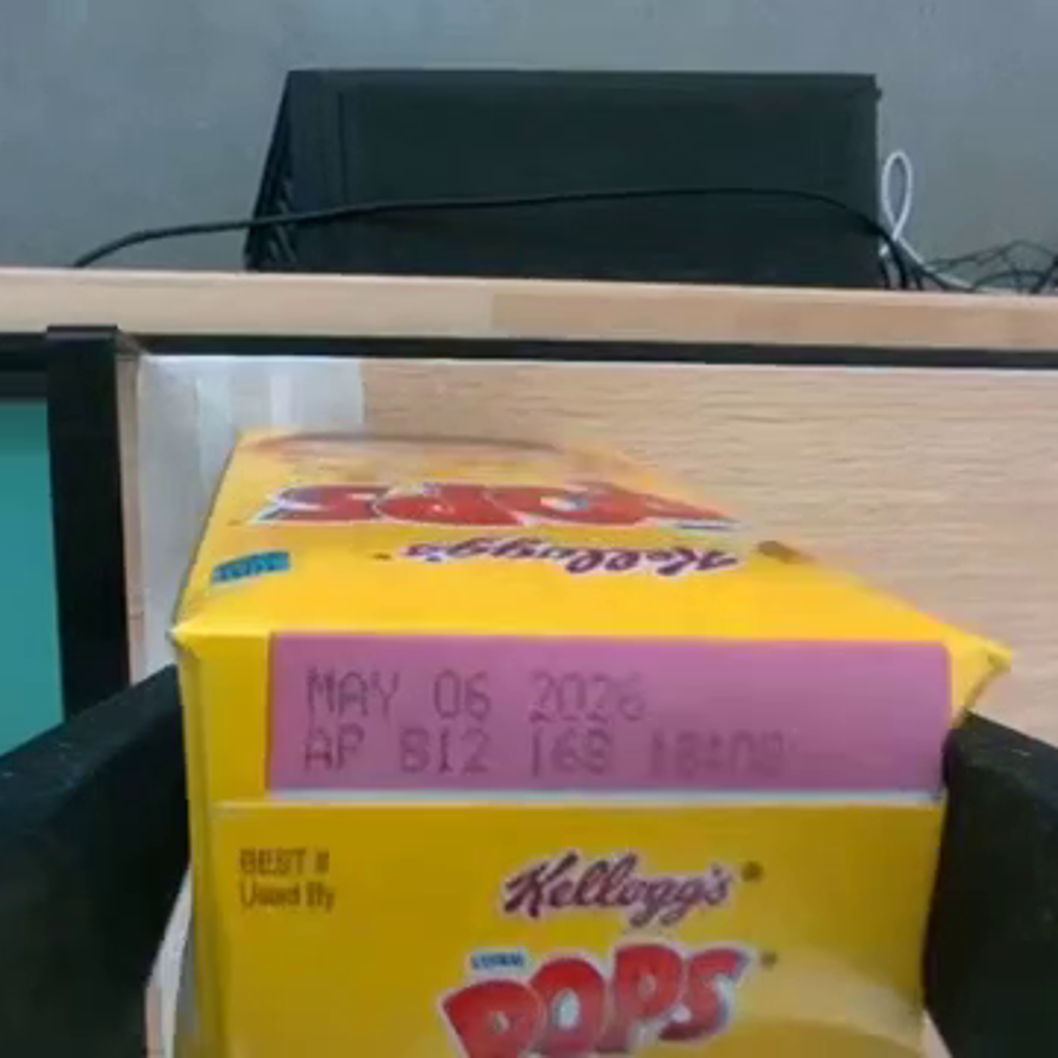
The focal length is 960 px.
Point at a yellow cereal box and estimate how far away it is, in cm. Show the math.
Position in the image: (571, 733)
Endpoints: (185, 741), (943, 768)
Size in the image = sqrt((943 - 185)^2 + (768 - 741)^2) = 758 px
Physical size: about 6.5 cm
Depth = focal length * physical size / size in the image = 960 * 6.5 / 758 = 8.2 cm
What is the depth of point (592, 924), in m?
0.082
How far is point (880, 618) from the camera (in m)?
0.086
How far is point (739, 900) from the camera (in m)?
0.083
